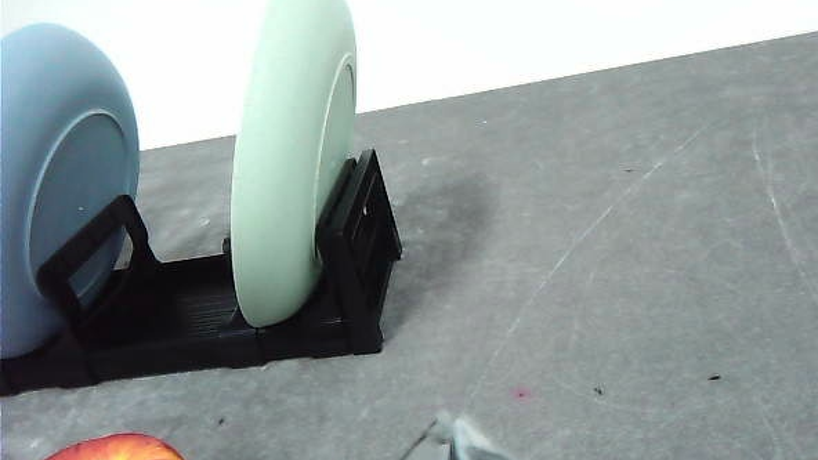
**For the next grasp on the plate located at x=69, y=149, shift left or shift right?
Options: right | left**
left

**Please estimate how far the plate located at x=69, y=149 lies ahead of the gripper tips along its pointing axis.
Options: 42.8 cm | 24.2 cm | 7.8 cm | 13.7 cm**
24.2 cm

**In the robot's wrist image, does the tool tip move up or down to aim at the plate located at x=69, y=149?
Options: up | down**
up

